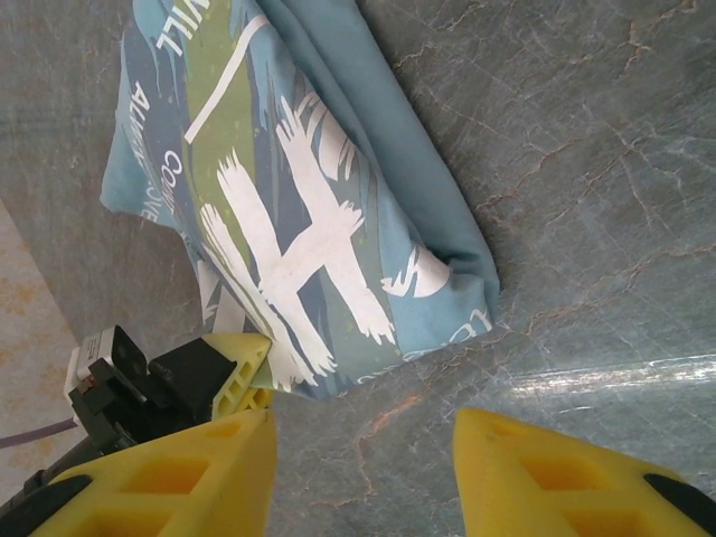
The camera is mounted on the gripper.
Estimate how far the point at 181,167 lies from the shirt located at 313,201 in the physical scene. 0.083 meters
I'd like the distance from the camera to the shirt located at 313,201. 0.182 meters
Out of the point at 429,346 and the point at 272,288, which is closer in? The point at 429,346
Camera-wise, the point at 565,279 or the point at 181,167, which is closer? The point at 565,279
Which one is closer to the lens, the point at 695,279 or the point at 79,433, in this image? The point at 695,279
